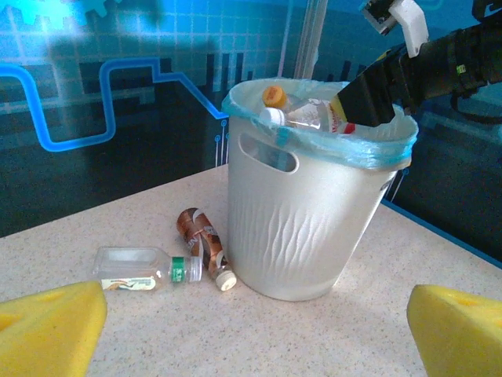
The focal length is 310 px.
### Camera's view: is leftward or rightward the way to push the orange cap at (274, 97) so it ends up touching the bottle at (131, 269)?
Leftward

### Tapping the orange cap at (274, 97) on its left side as the camera sees it: will that move the orange cap at (274, 97) away from the bottle at (131, 269)?
Yes

